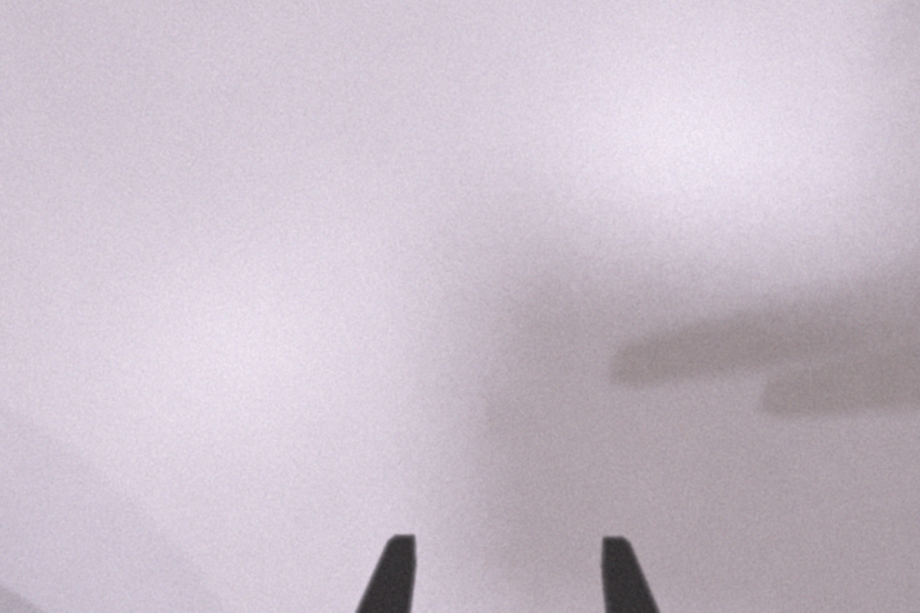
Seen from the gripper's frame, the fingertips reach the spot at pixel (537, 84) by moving 4 millimetres right, 45 millimetres up and 36 millimetres forward.
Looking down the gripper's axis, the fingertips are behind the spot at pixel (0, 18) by 56 millimetres.
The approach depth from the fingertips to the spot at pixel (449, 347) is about 34 millimetres.
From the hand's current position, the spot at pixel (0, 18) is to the left.
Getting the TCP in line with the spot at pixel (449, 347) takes 9 millimetres left and 9 millimetres up.
